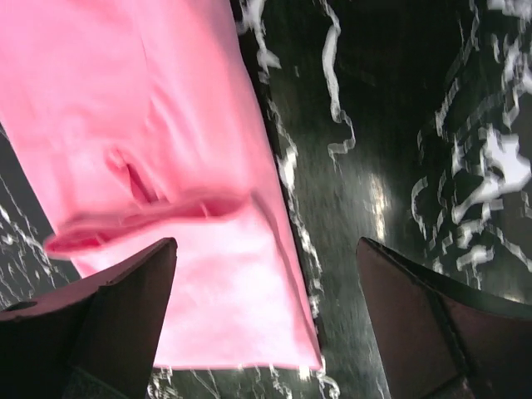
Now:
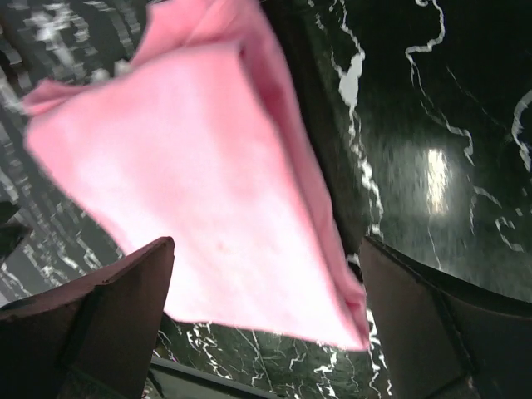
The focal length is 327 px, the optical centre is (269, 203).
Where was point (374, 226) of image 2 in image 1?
[315, 281]
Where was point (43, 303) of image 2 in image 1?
on the gripper
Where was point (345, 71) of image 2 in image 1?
[283, 162]
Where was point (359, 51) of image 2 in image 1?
[293, 148]
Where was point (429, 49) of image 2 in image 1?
[345, 149]
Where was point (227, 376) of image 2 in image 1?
out of view
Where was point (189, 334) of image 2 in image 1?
[149, 388]
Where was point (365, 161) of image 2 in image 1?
[304, 230]
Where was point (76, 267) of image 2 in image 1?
hidden
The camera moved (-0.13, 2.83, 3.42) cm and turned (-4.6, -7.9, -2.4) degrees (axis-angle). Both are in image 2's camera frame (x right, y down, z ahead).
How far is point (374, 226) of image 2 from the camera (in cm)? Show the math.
Same point in image 1: (315, 281)
Lens distortion: small
Without the rotation = (315, 281) rotated by (4.6, 7.9, 2.4) degrees = (358, 258)
Shift in y = 258 − 226 = 32 px
Pixels from centre = 258 − 203 = 55 px
Depth = (focal length × move down − pixels from centre × move ahead) ÷ shift = (327 × 2.83 − 55 × 3.42) ÷ 32 = (925.41 − 188.1) ÷ 32 = 737.31 ÷ 32 = 23.0 cm
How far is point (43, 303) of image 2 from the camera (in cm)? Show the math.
Same point in image 1: it moves with the camera, so can't triangulate
Depth ≈ 7.6 cm
